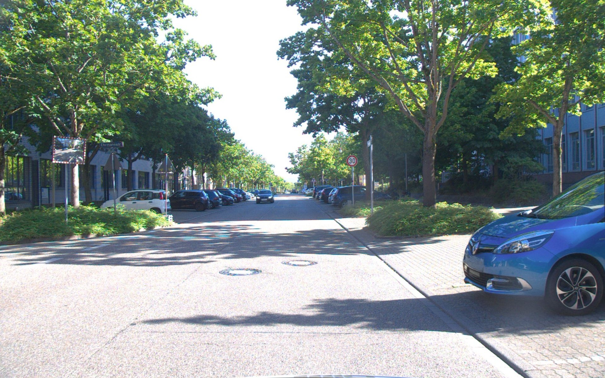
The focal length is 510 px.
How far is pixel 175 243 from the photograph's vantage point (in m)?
14.9

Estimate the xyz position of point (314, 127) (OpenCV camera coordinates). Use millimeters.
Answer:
(446, -3767, 34182)

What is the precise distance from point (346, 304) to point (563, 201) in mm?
3423

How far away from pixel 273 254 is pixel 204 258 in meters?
1.72

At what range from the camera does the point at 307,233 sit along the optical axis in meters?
17.8

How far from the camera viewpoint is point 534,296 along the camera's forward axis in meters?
5.93

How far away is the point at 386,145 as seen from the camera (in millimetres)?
36174

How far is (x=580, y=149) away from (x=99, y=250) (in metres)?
34.8

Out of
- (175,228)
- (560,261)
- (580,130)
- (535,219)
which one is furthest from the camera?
(580,130)

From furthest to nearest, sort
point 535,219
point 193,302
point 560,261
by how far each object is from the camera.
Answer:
point 193,302
point 535,219
point 560,261

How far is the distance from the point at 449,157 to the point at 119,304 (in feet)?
121

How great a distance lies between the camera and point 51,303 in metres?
6.88

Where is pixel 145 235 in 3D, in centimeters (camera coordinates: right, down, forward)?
(-573, 166, 1796)

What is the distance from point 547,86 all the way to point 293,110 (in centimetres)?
1681

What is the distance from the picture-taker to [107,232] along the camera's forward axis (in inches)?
737

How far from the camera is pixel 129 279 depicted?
870cm

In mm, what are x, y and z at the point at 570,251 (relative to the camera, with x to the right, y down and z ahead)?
(3015, 718, 5831)

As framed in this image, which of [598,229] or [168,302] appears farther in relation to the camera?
[168,302]

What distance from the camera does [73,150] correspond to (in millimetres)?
18693

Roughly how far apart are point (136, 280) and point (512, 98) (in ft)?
49.2

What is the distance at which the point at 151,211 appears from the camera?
22474 mm

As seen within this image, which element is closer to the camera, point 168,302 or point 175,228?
point 168,302

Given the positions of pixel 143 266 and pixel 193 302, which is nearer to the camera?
pixel 193 302
